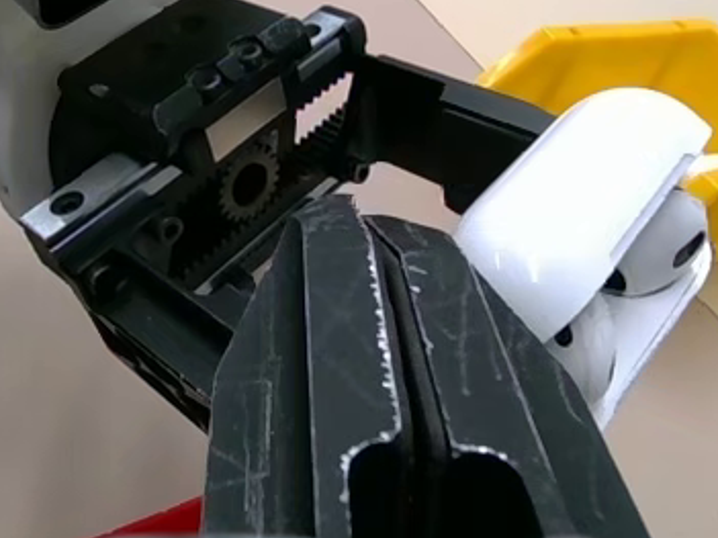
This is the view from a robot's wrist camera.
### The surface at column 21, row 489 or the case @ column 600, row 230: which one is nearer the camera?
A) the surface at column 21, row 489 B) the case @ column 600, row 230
B) the case @ column 600, row 230

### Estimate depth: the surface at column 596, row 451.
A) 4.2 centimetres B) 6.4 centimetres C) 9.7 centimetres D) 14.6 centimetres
B) 6.4 centimetres

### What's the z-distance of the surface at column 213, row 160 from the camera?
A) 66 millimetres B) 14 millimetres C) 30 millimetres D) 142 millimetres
D) 142 millimetres

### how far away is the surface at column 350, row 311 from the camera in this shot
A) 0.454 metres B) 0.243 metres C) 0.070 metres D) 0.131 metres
C) 0.070 metres

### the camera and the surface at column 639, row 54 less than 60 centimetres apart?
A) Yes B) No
A) Yes

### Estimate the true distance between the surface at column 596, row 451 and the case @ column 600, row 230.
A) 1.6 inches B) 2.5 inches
A) 1.6 inches

